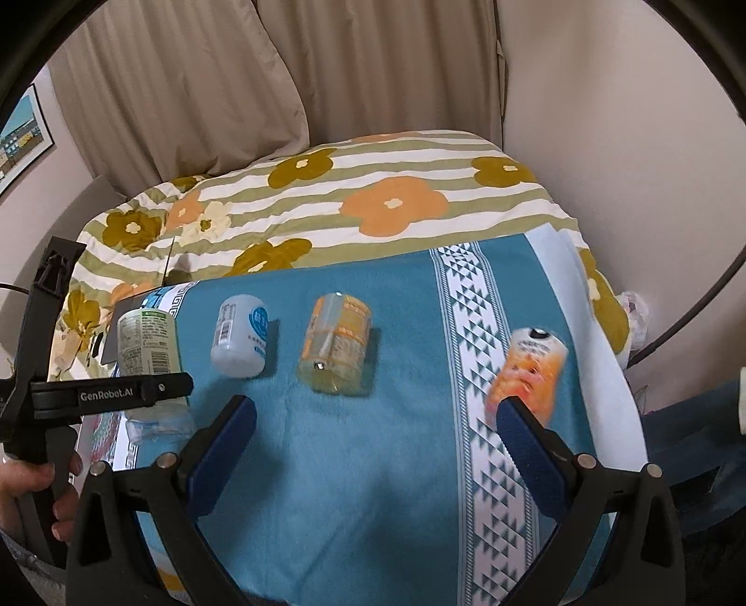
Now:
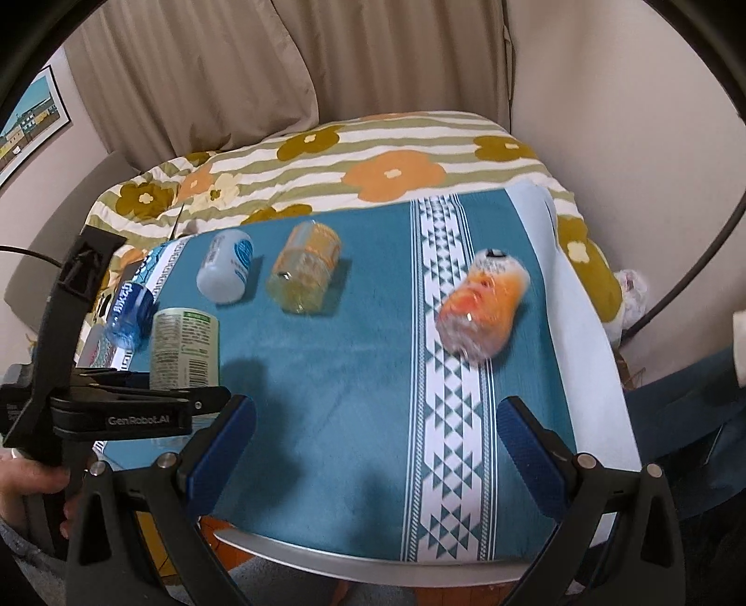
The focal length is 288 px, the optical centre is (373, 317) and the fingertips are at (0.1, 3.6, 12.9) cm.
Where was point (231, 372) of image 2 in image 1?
[264, 452]
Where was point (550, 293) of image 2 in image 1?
[583, 359]
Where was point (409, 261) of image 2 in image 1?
[442, 328]
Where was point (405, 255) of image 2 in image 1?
[437, 320]
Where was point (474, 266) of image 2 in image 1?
[518, 346]
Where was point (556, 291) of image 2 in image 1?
[590, 359]
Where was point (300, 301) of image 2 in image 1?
[334, 382]
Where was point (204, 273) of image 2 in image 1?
[219, 351]
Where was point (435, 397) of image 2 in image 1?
[481, 475]
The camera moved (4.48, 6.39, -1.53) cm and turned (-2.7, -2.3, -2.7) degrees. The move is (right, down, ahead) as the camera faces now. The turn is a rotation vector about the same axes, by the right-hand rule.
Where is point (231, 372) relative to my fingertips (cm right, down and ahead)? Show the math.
Match in image 1: (264, 452)
Lens distortion: too large to triangulate
Depth by eye: about 26.9 cm
Right of the camera: about -14.9 cm
Down from the camera: about 5.7 cm
From the fingertips = (right, down, depth) - fingertips = (-14.9, 5.7, 26.9) - (0.1, 3.6, 12.9) = (-15.0, 2.1, 14.0) cm
Is that point where the fingertips would close? no
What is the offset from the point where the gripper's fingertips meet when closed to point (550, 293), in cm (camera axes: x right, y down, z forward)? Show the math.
Match in image 1: (583, 359)
Lens distortion: too large to triangulate
Depth by eye: about 22.1 cm
Right of the camera: about 15.8 cm
Down from the camera: about -2.1 cm
From the fingertips = (right, down, depth) - fingertips = (15.8, -2.1, 22.1) - (0.1, 3.6, 12.9) = (15.7, -5.7, 9.2) cm
Is that point where the fingertips would close? no
